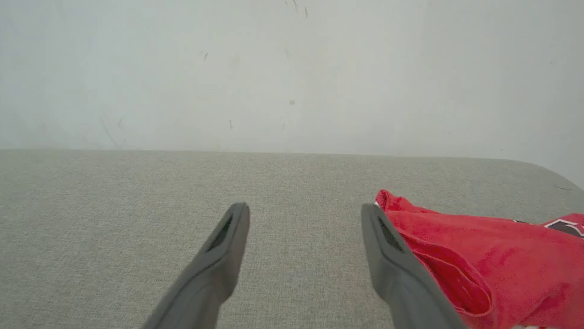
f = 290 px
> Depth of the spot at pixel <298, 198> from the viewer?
around 13.0 in
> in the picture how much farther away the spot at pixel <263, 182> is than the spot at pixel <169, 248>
around 4.1 in
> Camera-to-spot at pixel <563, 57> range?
around 19.4 in
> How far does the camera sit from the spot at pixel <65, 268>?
around 9.6 in
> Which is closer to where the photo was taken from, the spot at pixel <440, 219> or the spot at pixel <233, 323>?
the spot at pixel <233, 323>
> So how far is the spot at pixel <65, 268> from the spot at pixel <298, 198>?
around 8.5 in
